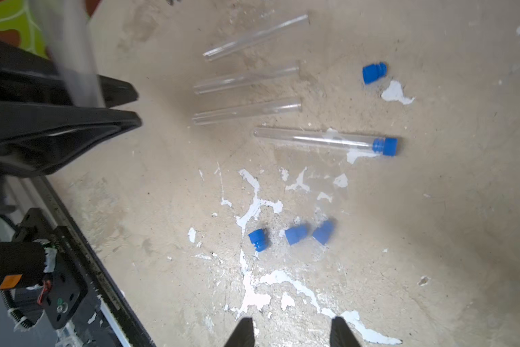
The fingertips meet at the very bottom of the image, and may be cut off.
Left or right: which way must the jaws travel to line up with the blue stopper at (387, 147)?
right
Please report the up or down distance, in the wrist camera image, between the gripper's pointing line and the blue stopper at (387, 147). [mm] Just the number. Count down as positive.
-34
How deep is the blue stopper at (387, 147) relative to the fingertips, in the gripper's pointing direction? [mm] Just the number.
149
